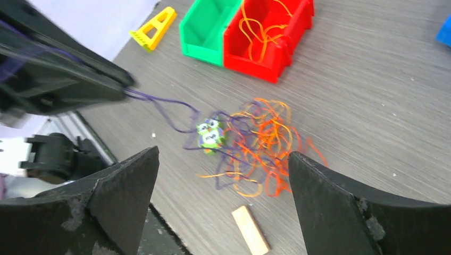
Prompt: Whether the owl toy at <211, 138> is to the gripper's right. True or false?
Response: False.

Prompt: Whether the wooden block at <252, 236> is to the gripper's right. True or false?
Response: True.

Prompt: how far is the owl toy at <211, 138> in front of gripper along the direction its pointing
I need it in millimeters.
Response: About 178 mm.

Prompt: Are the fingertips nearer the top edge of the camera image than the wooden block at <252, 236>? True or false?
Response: True.

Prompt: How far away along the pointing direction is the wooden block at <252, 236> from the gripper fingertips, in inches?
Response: About 0.5 in.

